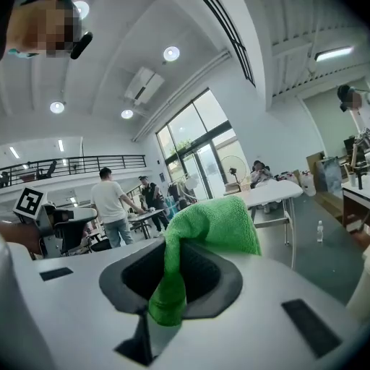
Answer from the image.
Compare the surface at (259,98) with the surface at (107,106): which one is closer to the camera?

The surface at (259,98).

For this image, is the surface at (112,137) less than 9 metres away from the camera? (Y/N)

Y.

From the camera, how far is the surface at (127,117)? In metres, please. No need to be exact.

4.0 metres.

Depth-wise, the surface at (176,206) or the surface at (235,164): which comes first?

The surface at (235,164).

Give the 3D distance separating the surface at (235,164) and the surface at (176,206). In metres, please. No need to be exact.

2.9 metres.

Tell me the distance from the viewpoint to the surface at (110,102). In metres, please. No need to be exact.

3.6 metres.

